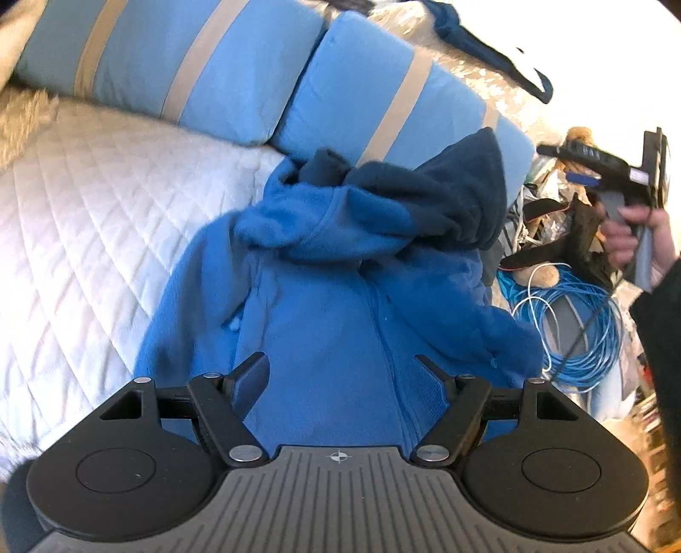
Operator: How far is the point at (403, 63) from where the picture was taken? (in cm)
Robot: 49.2 centimetres, roughly.
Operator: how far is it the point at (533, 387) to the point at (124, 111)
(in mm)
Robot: My estimate is 664 millimetres.
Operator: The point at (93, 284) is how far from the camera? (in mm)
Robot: That's 231 millimetres.
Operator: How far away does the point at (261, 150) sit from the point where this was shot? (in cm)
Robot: Around 53.7 centimetres.
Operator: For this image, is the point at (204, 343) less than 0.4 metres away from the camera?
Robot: Yes.
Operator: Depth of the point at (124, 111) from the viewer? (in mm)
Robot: Around 413 millimetres.
